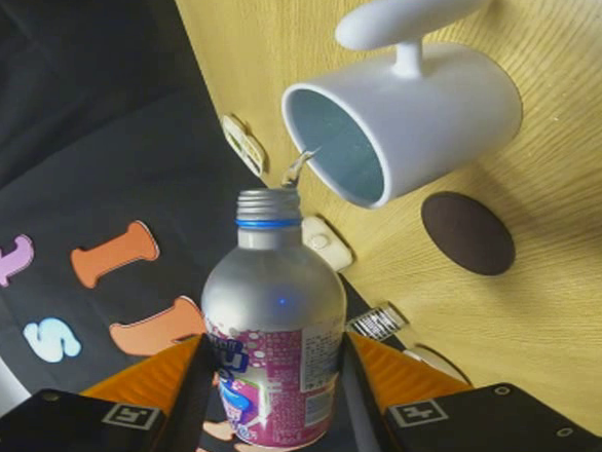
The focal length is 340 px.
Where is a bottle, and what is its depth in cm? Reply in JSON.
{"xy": [272, 292], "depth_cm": 11.5}
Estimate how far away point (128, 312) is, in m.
0.752
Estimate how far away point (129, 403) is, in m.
0.086
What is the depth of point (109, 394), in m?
0.089
